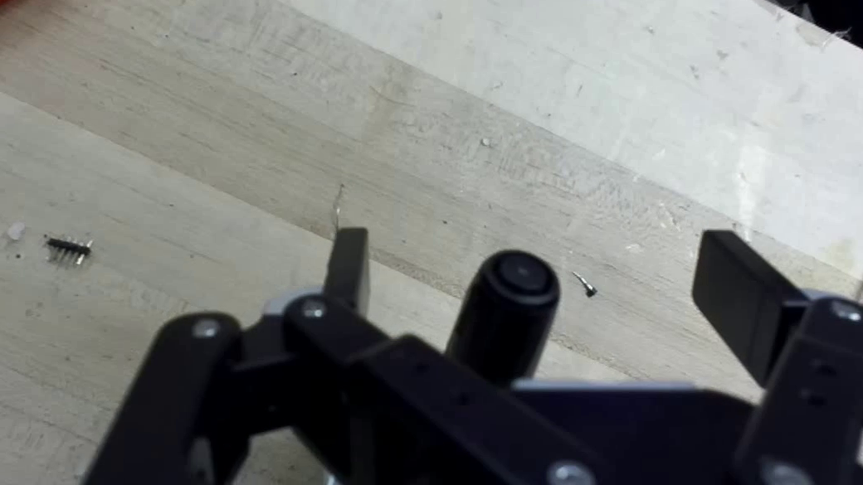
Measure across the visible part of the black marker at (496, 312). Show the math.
Real size ≈ 2.0 cm
Opposite edges: (463, 300), (549, 333)
Size in pixels = √((549 - 463)² + (333 - 300)²) = 92 px
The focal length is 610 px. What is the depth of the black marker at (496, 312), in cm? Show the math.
Depth = focal length × real size / size in pixels = 610 × 2.0 / 92 = 13.3 cm
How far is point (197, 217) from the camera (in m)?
0.25
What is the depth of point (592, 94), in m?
0.30
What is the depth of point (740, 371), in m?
0.28
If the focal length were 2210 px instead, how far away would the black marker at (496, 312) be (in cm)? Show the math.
Depth = focal length × real size / size in pixels = 2210 × 2.0 / 92 = 48.0 cm
